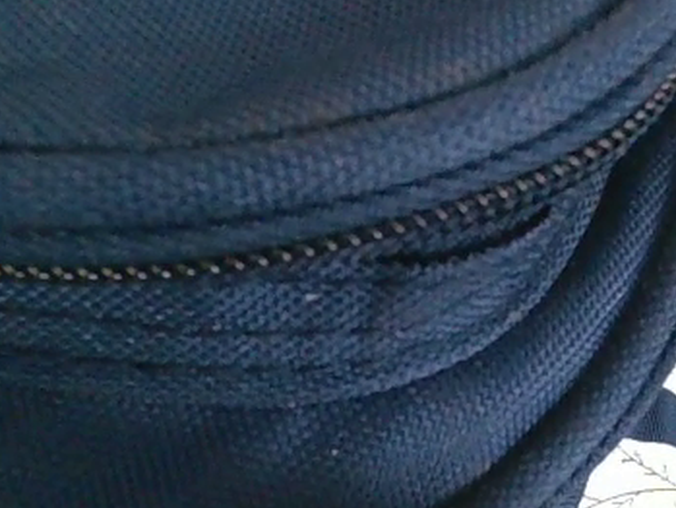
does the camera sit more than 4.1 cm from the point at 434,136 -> yes
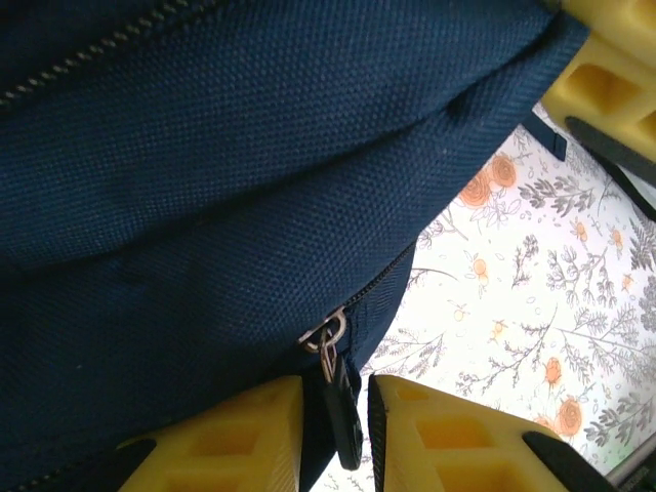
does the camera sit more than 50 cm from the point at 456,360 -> no
